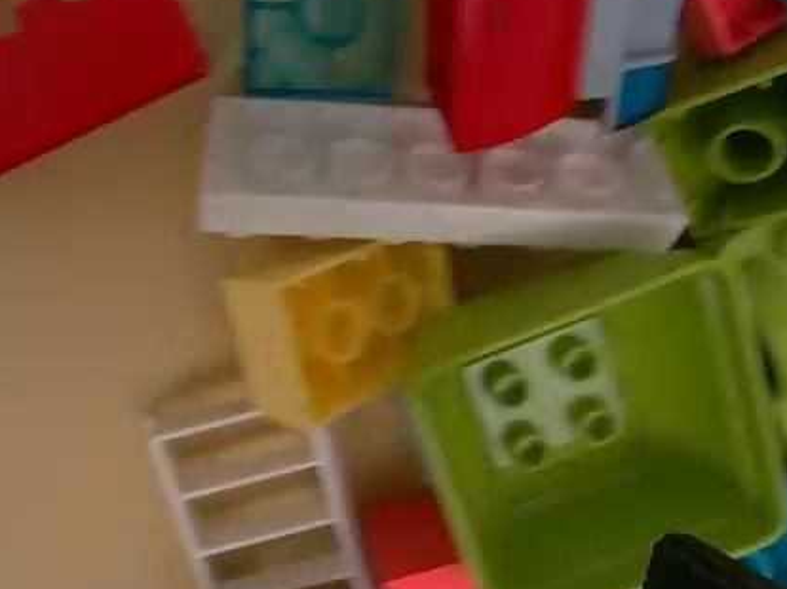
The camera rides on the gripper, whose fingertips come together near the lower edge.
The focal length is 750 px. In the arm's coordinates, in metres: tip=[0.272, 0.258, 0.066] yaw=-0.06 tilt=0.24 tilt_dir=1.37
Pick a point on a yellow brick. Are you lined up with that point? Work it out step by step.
Yellow brick: pixel (326, 333)
Where the gripper would land: (279, 414)
Offset right in the picture: about 0.009 m
Offset up in the picture: about 0.018 m
Picture right, in the arm's axes = (cos(yaw), sin(yaw)) = (cos(-0.06), sin(-0.06)) = (0.998, -0.060)
Picture up, in the arm's axes = (-sin(yaw), cos(yaw)) = (0.060, 0.998)
Move = offset right * picture right + offset up * picture up = 0.009 * (0.998, -0.060) + 0.018 * (0.060, 0.998) = (0.010, 0.017) m
Goal = tip + move = (0.272, 0.258) + (0.010, 0.017) = (0.282, 0.275) m
Distance to move = sqrt(0.010^2 + 0.017^2) = 0.01972 m
Lined up (within 0.02 m)? 0.01972 < 0.02, so yes
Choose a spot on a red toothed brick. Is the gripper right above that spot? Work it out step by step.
Red toothed brick: pixel (33, 88)
Where the gripper would land: (279, 414)
Offset right in the picture: about -0.045 m
Offset up in the picture: about 0.065 m
Picture right, in the arm's axes = (cos(yaw), sin(yaw)) = (cos(-0.06), sin(-0.06)) = (0.998, -0.060)
Picture up, in the arm's axes = (-sin(yaw), cos(yaw)) = (0.060, 0.998)
Move = offset right * picture right + offset up * picture up = -0.045 * (0.998, -0.060) + 0.065 * (0.060, 0.998) = (-0.041, 0.068) m
Goal = tip + move = (0.272, 0.258) + (-0.041, 0.068) = (0.231, 0.326) m
Distance to move = sqrt((-0.041)^2 + 0.068^2) = 0.079 m
Lined up (within 0.02 m)? 0.079 >= 0.02, so no
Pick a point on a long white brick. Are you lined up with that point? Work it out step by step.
Long white brick: pixel (441, 177)
Where the gripper would land: (279, 414)
Offset right in the picture: about 0.033 m
Offset up in the picture: about 0.048 m
Picture right, in the arm's axes = (cos(yaw), sin(yaw)) = (cos(-0.06), sin(-0.06)) = (0.998, -0.060)
Picture up, in the arm's axes = (-sin(yaw), cos(yaw)) = (0.060, 0.998)
Move = offset right * picture right + offset up * picture up = 0.033 * (0.998, -0.060) + 0.048 * (0.060, 0.998) = (0.036, 0.046) m
Goal = tip + move = (0.272, 0.258) + (0.036, 0.046) = (0.308, 0.304) m
Distance to move = sqrt(0.036^2 + 0.046^2) = 0.058 m
Lined up (within 0.02 m)? 0.058 >= 0.02, so no
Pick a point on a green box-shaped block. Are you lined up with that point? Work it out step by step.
Green box-shaped block: pixel (611, 437)
Where the gripper would land: (279, 414)
Offset right in the picture: about 0.075 m
Offset up in the picture: about -0.010 m
Picture right, in the arm's axes = (cos(yaw), sin(yaw)) = (cos(-0.06), sin(-0.06)) = (0.998, -0.060)
Picture up, in the arm's axes = (-sin(yaw), cos(yaw)) = (0.060, 0.998)
Move = offset right * picture right + offset up * picture up = 0.075 * (0.998, -0.060) + (-0.010) * (0.060, 0.998) = (0.074, -0.014) m
Goal = tip + move = (0.272, 0.258) + (0.074, -0.014) = (0.346, 0.244) m
Distance to move = sqrt(0.074^2 + (-0.014)^2) = 0.075 m
Lined up (within 0.02 m)? 0.075 >= 0.02, so no
